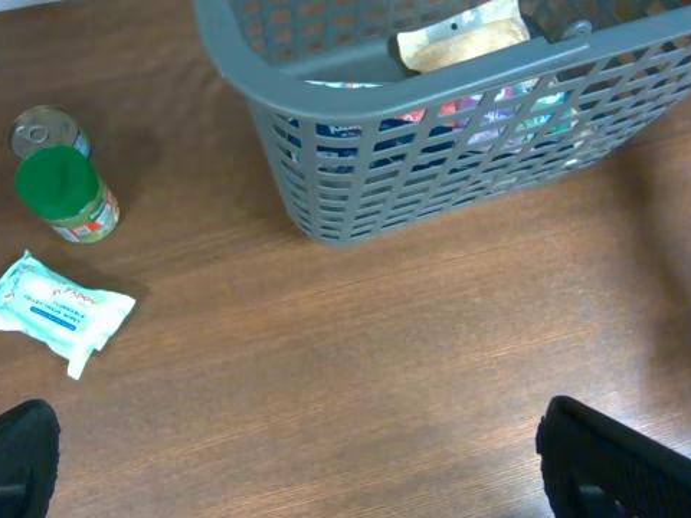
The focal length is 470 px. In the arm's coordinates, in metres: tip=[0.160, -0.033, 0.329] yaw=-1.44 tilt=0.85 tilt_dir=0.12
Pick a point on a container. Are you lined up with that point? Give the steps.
Container: at (62, 189)
Where the gripper would land if lowered straight down: (307, 448)
Error right in the picture ≈ -0.221 m
Error up in the picture ≈ 0.211 m
Picture right, in the arm's axes = (cos(yaw), sin(yaw)) = (cos(-1.44), sin(-1.44)) = (0.130, -0.991)
Picture up, in the arm's axes = (-sin(yaw), cos(yaw)) = (0.991, 0.130)
Move = error right * picture right + error up * picture up = -0.221 * (0.130, -0.991) + 0.211 * (0.991, 0.130) = (0.180, 0.246) m
New position = tip + move = (0.160, -0.033) + (0.180, 0.246) = (0.340, 0.213) m
Distance to move = sqrt(0.180^2 + 0.246^2) = 0.305 m
Lined up (within 0.02 m)? 0.305 >= 0.02, so no
